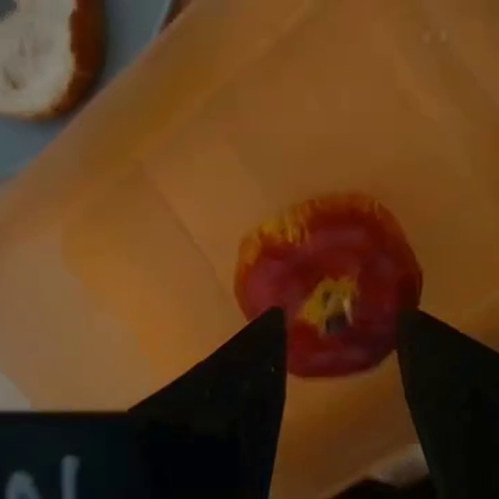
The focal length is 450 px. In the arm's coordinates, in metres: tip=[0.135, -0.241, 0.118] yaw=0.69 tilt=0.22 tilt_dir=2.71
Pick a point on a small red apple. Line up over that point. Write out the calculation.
Small red apple: at (330, 277)
Going straight down, the gripper lands at: (351, 282)
Offset right in the image ≈ -0.007 m
Offset up in the image ≈ 0.002 m
Image right, in the arm's axes = (cos(yaw), sin(yaw)) = (cos(0.69), sin(0.69)) = (0.771, 0.637)
Image up, in the arm's axes = (-sin(yaw), cos(yaw)) = (-0.637, 0.771)
Move = offset right * image right + offset up * image up = -0.007 * (0.771, 0.637) + 0.002 * (-0.637, 0.771) = (-0.007, -0.003) m
Target = tip + move = (0.135, -0.241) + (-0.007, -0.003) = (0.128, -0.244) m
Length of the move = sqrt((-0.007)^2 + (-0.003)^2) = 0.008 m
Lined up before the move (within 0.02 m)? 0.008 < 0.02, so yes
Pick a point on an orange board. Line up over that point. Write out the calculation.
Orange board: at (487, 180)
Going straight down, the gripper lands at: (351, 282)
Offset right in the image ≈ 0.067 m
Offset up in the image ≈ 0.038 m
Image right, in the arm's axes = (cos(yaw), sin(yaw)) = (cos(0.69), sin(0.69)) = (0.771, 0.637)
Image up, in the arm's axes = (-sin(yaw), cos(yaw)) = (-0.637, 0.771)
Move = offset right * image right + offset up * image up = 0.067 * (0.771, 0.637) + 0.038 * (-0.637, 0.771) = (0.027, 0.072) m
Target = tip + move = (0.135, -0.241) + (0.027, 0.072) = (0.162, -0.169) m
Length of the move = sqrt(0.027^2 + 0.072^2) = 0.077 m
Lined up before the move (within 0.02 m)? 0.077 >= 0.02, so no
